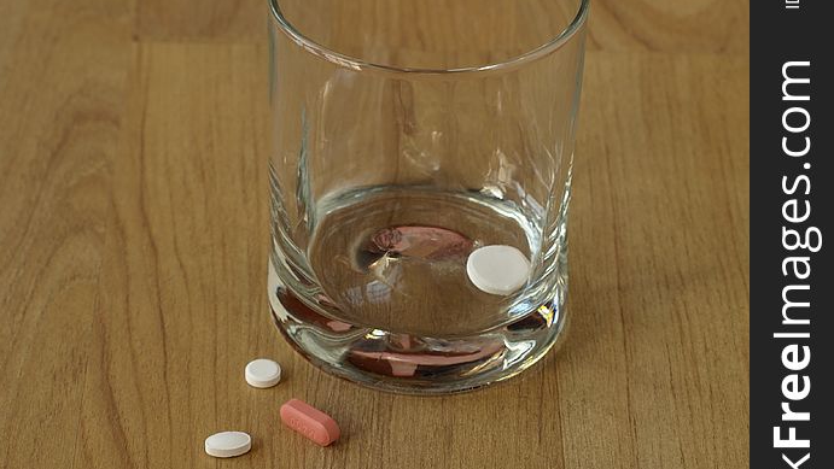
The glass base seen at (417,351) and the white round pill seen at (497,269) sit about 0.033 metres from each other.
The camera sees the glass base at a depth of 0.596 metres.
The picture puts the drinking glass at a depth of 0.623 metres.
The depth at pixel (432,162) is 0.631 metres.
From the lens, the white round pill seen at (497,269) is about 0.609 metres away.
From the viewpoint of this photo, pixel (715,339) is 0.617 metres away.
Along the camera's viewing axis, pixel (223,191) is 0.666 metres out.
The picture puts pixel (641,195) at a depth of 0.664 metres.
